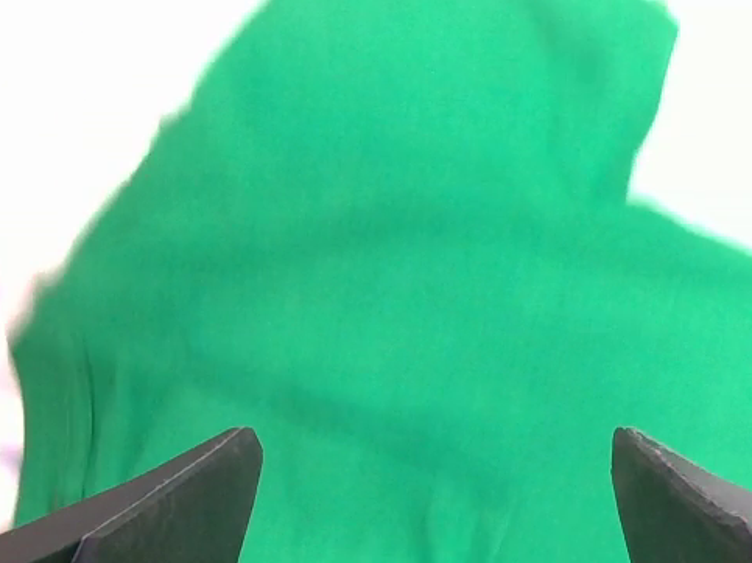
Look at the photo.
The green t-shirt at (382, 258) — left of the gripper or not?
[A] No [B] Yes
[B] Yes

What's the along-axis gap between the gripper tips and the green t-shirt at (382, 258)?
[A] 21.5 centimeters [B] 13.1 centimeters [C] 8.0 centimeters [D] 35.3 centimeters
[B] 13.1 centimeters

